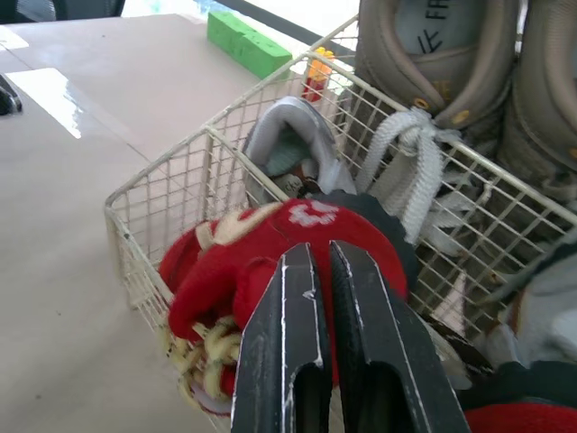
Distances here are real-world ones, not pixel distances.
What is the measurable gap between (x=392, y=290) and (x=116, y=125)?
40.9 cm

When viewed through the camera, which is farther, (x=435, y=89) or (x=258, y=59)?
(x=258, y=59)

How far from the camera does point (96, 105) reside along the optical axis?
416mm

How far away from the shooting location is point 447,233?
18.3 cm

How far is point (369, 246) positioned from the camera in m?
0.11

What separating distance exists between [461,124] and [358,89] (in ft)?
0.20

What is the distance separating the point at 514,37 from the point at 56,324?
0.31m

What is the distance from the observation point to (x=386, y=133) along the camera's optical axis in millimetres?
169

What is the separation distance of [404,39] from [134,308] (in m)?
0.25

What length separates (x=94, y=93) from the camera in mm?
432

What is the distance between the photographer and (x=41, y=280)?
0.842 feet

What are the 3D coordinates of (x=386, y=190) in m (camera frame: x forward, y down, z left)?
(0.181, -0.014, -0.050)

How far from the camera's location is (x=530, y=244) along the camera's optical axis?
0.16m

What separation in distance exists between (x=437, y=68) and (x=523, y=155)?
5.7 cm

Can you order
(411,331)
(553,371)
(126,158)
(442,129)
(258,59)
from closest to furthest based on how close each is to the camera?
(411,331), (553,371), (442,129), (126,158), (258,59)

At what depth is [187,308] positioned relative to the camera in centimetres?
12.1

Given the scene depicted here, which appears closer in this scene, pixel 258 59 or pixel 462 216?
pixel 462 216

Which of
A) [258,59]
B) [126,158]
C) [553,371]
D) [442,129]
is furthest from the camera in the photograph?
[258,59]

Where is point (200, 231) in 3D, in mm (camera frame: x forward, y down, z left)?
(157, 6, 39)

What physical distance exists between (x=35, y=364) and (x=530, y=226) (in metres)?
0.29

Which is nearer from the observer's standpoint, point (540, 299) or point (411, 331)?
point (411, 331)

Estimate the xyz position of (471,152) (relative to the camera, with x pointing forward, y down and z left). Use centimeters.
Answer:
(16.1, -3.0, -8.5)

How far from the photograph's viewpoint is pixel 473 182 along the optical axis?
167 mm
